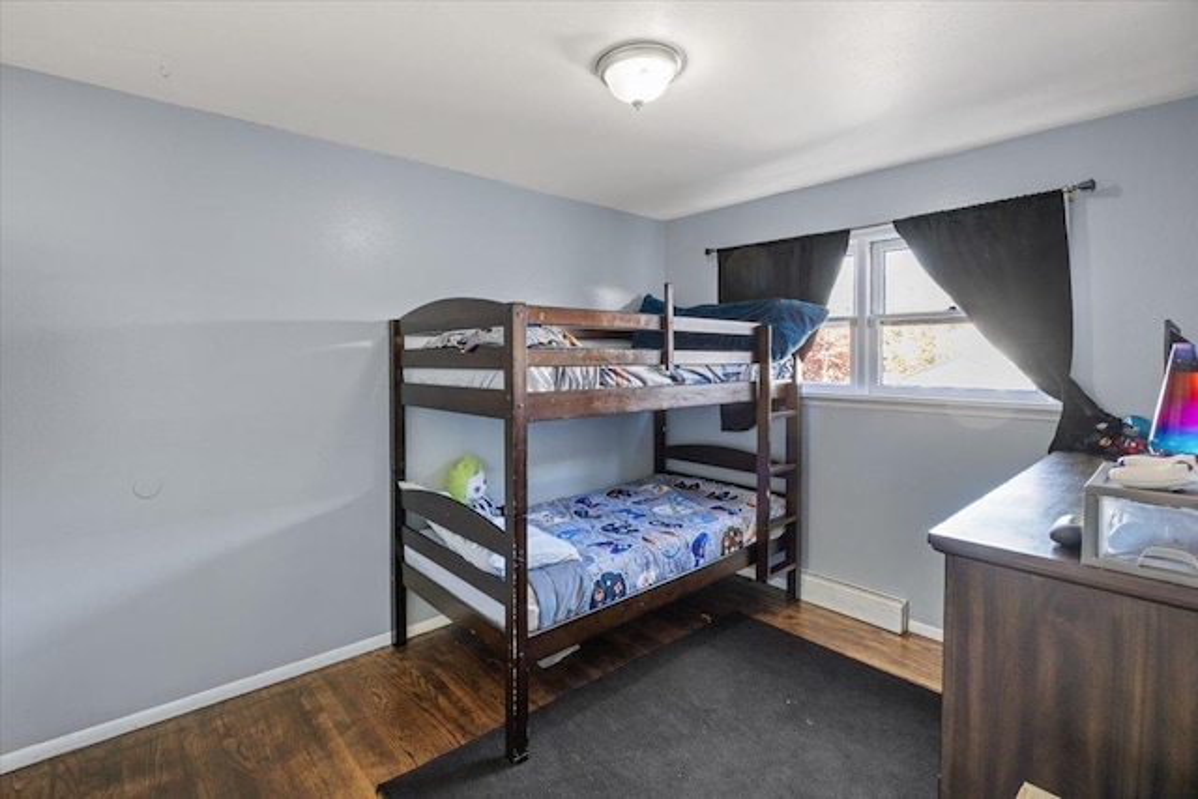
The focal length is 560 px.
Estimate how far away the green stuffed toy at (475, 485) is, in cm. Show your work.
Opposite edges: (444, 476), (502, 508)
Physical span ≈ 33.4 cm
Span in the image = sqrt((502 - 444)^2 + (508 - 476)^2) = 66 px
Depth = focal length * physical span / span in the image = 560 * 33.4 / 66 = 283.4 cm
